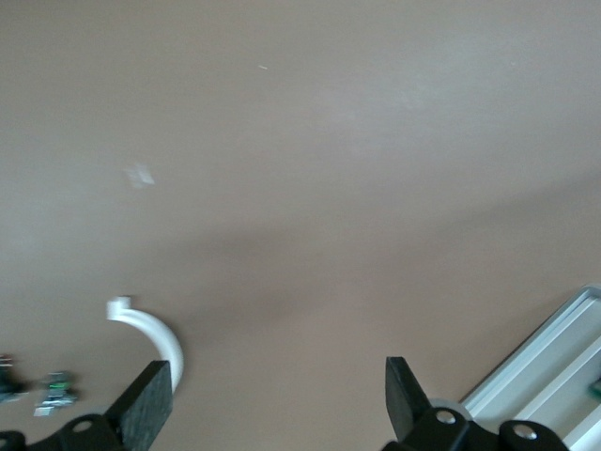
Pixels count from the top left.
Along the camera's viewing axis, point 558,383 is 44.1 cm out.
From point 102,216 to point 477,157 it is 50.5 cm.
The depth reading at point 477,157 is 48.3 cm.
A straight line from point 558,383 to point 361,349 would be 24.3 cm long.
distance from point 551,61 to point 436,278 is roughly 31.9 cm
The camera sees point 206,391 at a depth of 52.4 cm.
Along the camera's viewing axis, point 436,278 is 50.8 cm out.
